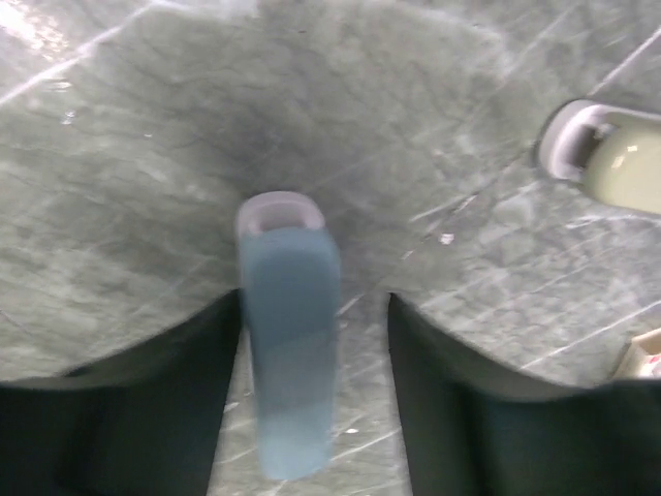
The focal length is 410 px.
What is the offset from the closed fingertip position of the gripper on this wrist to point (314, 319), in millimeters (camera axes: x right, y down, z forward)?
(1, 3, -27)

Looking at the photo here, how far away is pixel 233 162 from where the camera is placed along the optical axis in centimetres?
13.0

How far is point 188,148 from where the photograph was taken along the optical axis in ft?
0.404

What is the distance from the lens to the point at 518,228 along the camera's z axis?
18.6 cm

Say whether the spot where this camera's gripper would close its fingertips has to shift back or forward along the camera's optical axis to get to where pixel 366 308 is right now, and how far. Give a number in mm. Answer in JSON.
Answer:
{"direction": "forward", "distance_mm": 38}

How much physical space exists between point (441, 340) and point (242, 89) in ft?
0.291

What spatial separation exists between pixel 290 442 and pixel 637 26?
0.193 metres

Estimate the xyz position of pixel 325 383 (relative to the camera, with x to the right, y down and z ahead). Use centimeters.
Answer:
(-0.1, 4.5, 13.7)

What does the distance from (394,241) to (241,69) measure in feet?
0.291

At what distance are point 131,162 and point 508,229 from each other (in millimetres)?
156

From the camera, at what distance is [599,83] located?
152 mm

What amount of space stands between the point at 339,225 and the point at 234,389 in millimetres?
99

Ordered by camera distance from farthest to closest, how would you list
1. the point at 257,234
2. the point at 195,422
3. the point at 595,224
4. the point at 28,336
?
the point at 595,224 > the point at 28,336 > the point at 257,234 > the point at 195,422

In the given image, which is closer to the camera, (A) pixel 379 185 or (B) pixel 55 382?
(B) pixel 55 382

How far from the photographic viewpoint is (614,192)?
134 mm

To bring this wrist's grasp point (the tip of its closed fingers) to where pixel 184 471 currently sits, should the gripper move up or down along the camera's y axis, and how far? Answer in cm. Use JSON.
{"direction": "down", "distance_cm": 3.2}

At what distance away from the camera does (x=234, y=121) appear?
4.81 inches

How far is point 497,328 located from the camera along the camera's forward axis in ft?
0.748

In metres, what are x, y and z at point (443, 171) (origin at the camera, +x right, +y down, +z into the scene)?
(0.044, -0.030, 0.155)

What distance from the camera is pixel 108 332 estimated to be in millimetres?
154

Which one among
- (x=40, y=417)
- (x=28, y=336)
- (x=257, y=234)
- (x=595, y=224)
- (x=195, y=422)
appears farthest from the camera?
(x=595, y=224)

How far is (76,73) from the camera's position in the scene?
0.104 metres

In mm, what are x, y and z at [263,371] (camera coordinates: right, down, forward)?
(-21, 38, 127)

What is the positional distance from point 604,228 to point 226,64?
19.7 cm

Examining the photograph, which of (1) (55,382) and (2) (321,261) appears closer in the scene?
(1) (55,382)

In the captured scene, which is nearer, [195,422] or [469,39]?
[195,422]

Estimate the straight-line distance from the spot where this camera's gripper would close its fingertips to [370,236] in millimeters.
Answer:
35
